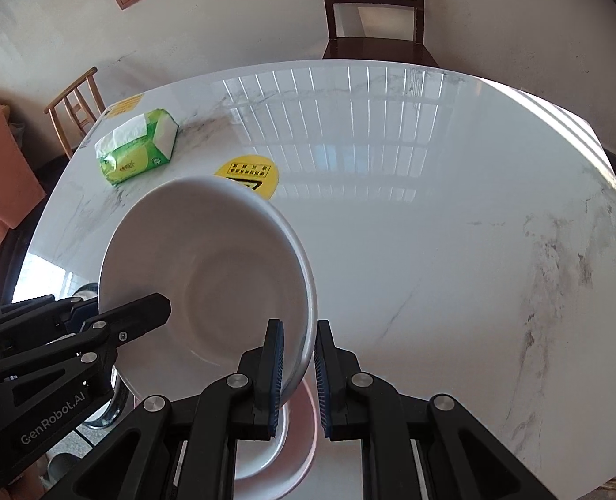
Which object has the greater depth, point (510, 139) or point (226, 271)?
Answer: Point (510, 139).
Which lies at a shorter distance from the camera: point (473, 350) or point (219, 331)?
Answer: Point (219, 331).
Compare point (201, 188) with point (286, 110): which one is closer to the camera?
Answer: Point (201, 188).
Give the depth of point (420, 296) relative to the camera. Use cm. Round it. Spell it out.
Answer: Twenty-five centimetres.
How much is the distance from point (473, 350) to point (201, 188) (cm)? Round it. Spell it out.
Answer: Twenty-six centimetres.
Measure point (226, 271) to point (420, 296), straight line. Use cm. Round it. Spell it out.
Answer: Nineteen centimetres.
From point (510, 139), how far is point (286, 110) (cm)? Round it. Spell it out.
Answer: Thirty-six centimetres.
